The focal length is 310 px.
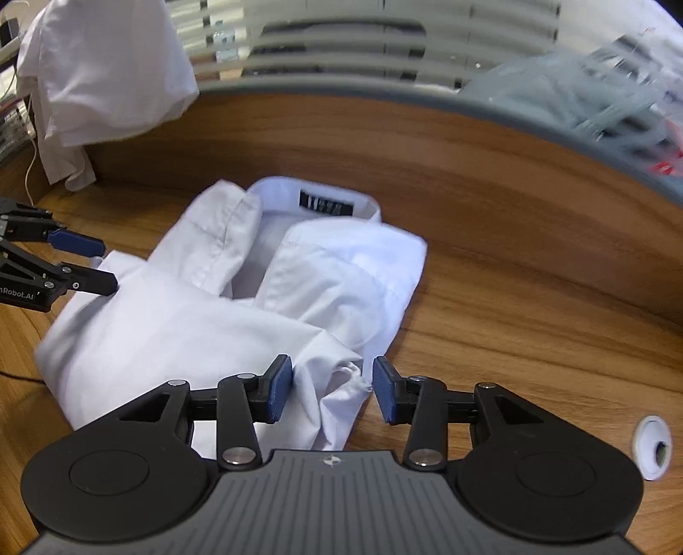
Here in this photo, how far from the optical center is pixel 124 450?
0.054 metres

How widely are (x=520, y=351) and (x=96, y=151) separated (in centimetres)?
64.1

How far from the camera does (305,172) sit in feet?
0.956

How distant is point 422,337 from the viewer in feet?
0.751

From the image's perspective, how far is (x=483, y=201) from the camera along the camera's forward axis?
0.237 meters

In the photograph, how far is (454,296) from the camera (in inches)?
9.86

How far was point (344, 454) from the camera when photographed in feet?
0.205

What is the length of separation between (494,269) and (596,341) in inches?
4.78

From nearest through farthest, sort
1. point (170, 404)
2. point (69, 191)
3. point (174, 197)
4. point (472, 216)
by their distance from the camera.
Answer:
point (170, 404), point (472, 216), point (174, 197), point (69, 191)

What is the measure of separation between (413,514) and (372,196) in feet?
0.881

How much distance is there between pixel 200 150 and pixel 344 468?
0.363 metres

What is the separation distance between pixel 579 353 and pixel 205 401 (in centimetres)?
27.2

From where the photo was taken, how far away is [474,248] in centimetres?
27.3

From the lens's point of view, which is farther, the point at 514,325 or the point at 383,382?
the point at 514,325

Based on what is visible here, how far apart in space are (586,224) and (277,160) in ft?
0.955

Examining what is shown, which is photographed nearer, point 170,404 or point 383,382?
point 170,404

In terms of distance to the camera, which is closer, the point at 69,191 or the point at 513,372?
the point at 513,372

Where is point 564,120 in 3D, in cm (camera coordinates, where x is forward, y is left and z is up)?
(15.9, -16.9, 12.3)

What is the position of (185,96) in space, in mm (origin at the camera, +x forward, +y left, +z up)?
(268, 152, 207)

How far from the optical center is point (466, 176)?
228 mm

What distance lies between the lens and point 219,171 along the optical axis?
33.4 centimetres

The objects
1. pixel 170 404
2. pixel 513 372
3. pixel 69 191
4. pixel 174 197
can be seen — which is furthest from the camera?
pixel 69 191

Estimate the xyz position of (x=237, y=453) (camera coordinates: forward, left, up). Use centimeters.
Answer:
(6.2, 2.0, -3.5)
